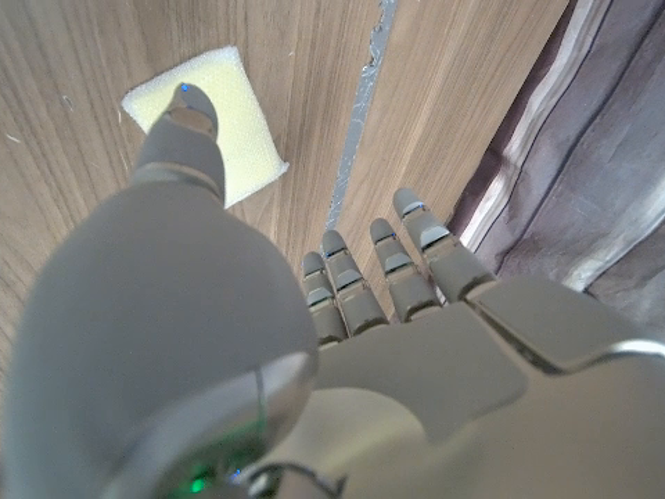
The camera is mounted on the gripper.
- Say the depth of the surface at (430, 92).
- 32.8 cm
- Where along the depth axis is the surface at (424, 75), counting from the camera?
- 30.9 cm
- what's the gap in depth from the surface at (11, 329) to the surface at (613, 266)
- 11.0 cm
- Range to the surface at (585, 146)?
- 37.8 cm
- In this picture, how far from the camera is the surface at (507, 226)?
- 49.1 cm
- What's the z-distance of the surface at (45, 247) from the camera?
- 23.2 cm
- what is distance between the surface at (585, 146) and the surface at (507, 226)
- 14.6 cm
